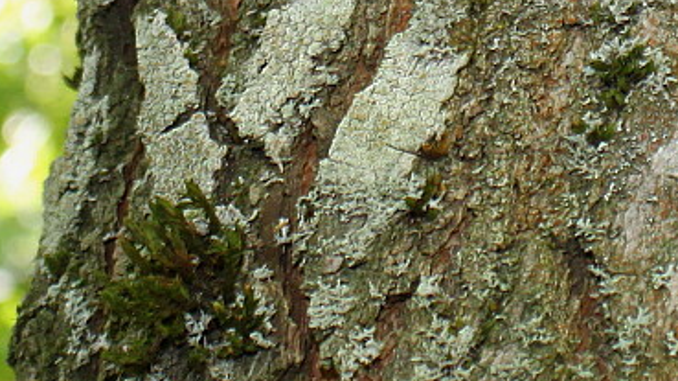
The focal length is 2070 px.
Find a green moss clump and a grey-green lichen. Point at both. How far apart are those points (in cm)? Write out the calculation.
Green moss clump: pixel (177, 282), depth ~ 56.8 cm
Grey-green lichen: pixel (291, 63), depth ~ 57.9 cm
Offset across the image ~ 6.7 cm
Depth offset = 57.9 - 56.8 = 1.1 cm
Distance = sqrt(offset across the image**2 + depth offset**2) = sqrt(6.7**2 + 1.1**2) = 6.8 cm
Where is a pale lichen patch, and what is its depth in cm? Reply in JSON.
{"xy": [390, 124], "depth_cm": 56.3}
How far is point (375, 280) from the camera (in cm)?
55.3
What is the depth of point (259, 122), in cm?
57.6
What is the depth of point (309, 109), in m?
0.57
